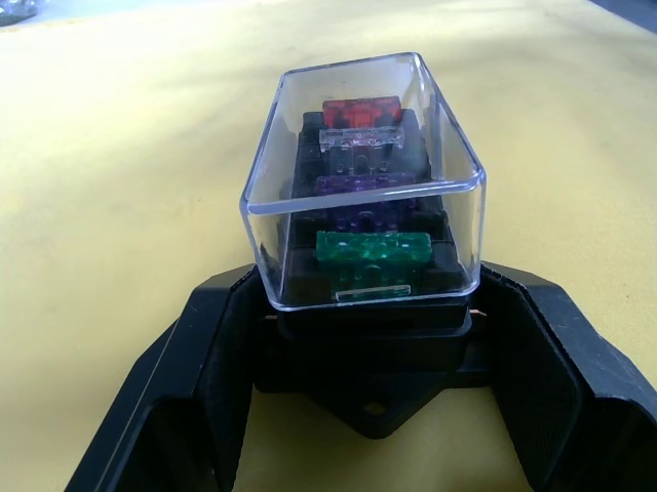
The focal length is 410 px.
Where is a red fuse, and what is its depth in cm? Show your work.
Pixel: (373, 112)
Opposite edges: (324, 115), (401, 110)
Span in the image = sqrt((401 - 324)**2 + (115 - 110)**2) = 77 px
Physical span ~ 2.0 cm
Depth = focal length * physical span / span in the image = 410 * 2.0 / 77 = 10.6 cm
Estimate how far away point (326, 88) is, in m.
0.116
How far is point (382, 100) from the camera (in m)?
0.110
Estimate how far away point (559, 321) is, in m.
0.065
